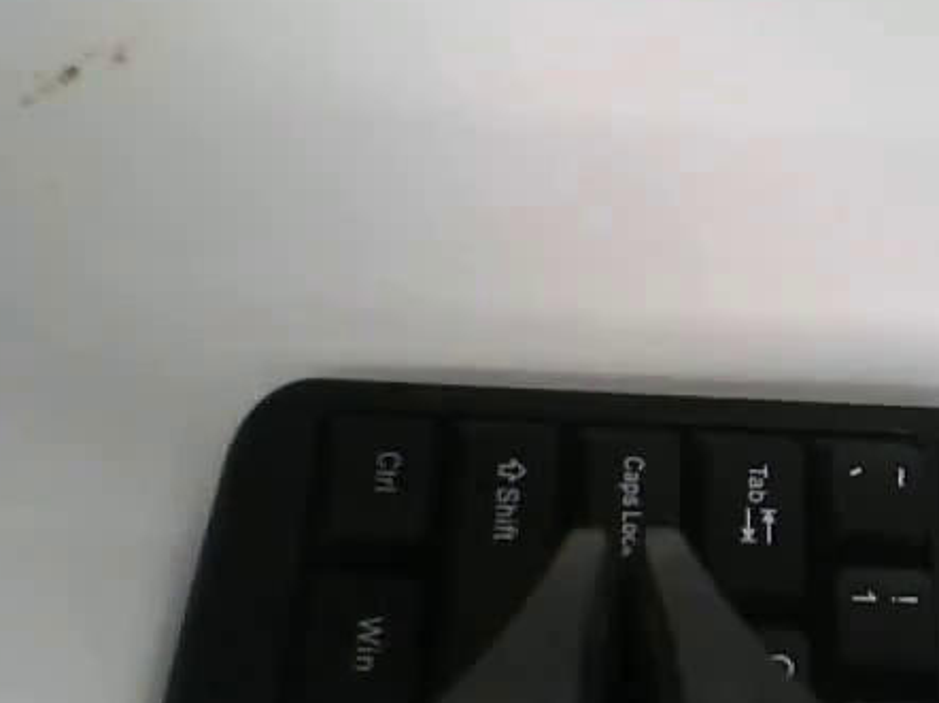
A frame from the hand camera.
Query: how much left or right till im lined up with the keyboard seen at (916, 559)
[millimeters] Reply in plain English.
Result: The lateral shift required before the jaws line up with the keyboard is 45 mm right.
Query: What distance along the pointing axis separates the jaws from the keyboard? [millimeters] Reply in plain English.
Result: The remaining forward travel before the fingers are even with the keyboard is 39 mm.
